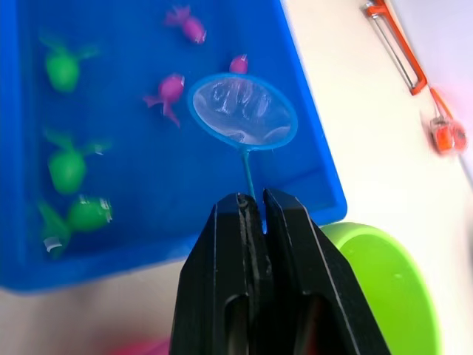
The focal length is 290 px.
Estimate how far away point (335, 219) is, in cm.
18.8
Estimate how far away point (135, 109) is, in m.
0.206
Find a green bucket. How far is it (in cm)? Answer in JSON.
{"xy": [388, 275], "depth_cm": 18.8}
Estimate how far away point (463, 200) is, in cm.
49.2
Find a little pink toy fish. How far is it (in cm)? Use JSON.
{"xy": [171, 86], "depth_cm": 21.4}
